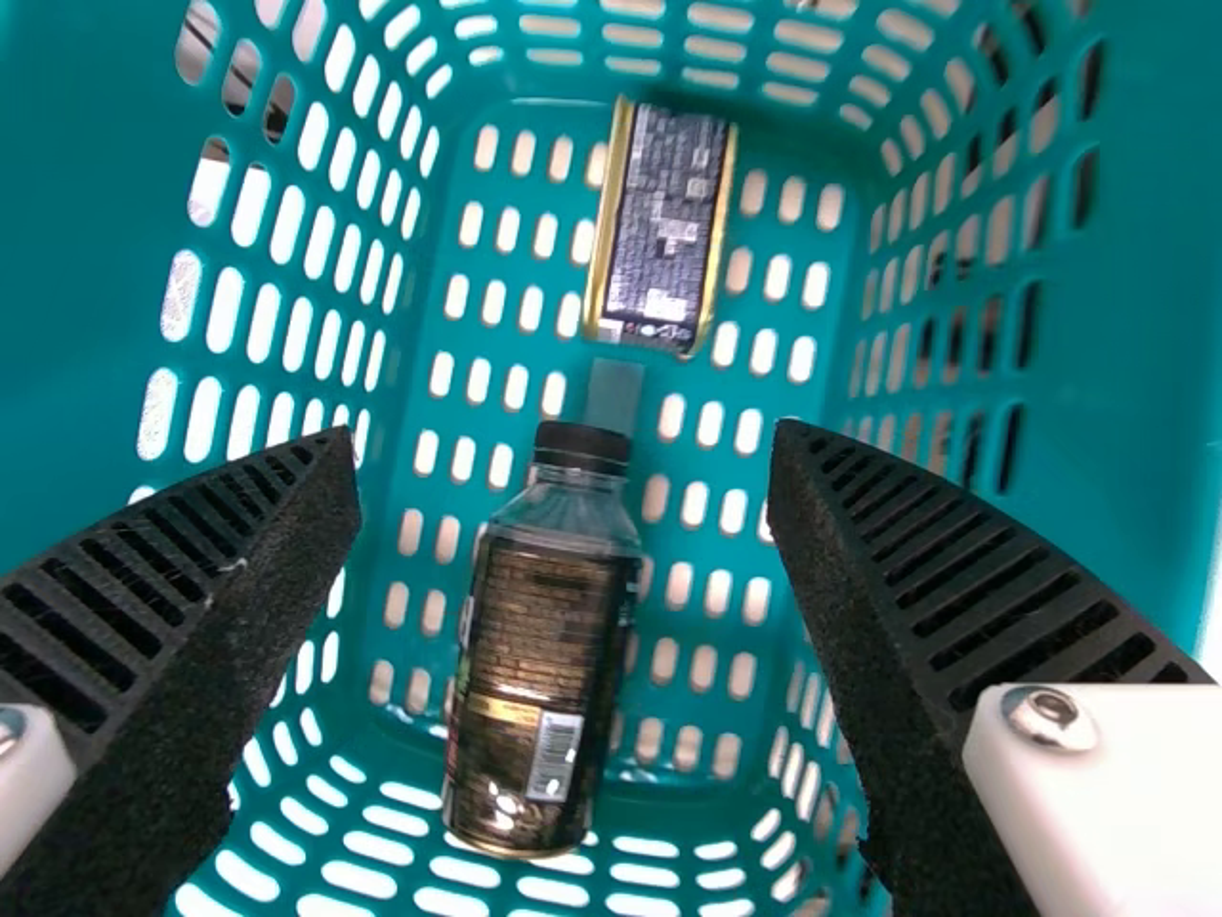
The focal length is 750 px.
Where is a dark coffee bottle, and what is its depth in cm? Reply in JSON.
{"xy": [543, 658], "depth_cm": 27.7}
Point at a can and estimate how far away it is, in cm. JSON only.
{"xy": [657, 230], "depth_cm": 29.9}
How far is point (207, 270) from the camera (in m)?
0.221
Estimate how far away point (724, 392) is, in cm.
34.7
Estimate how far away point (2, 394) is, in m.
0.163
